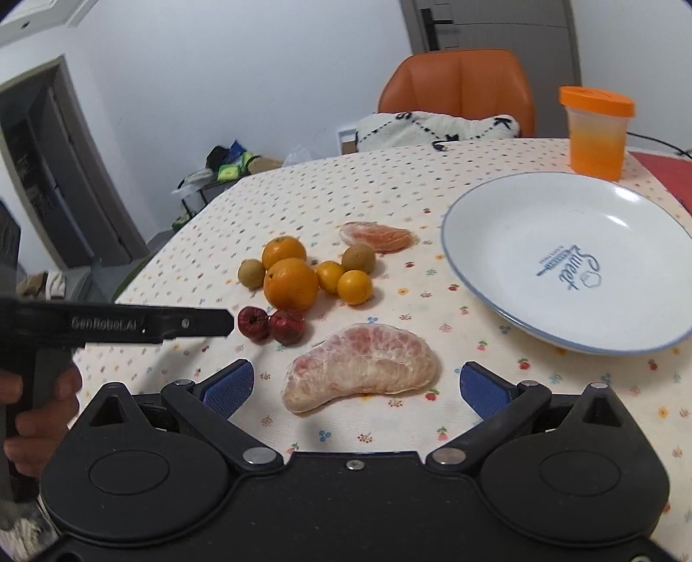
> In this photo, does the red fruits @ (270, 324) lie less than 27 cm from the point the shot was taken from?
Yes
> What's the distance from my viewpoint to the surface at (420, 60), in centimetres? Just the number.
80.8
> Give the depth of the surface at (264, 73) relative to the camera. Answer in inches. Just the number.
58.9
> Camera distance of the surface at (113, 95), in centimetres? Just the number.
163.7
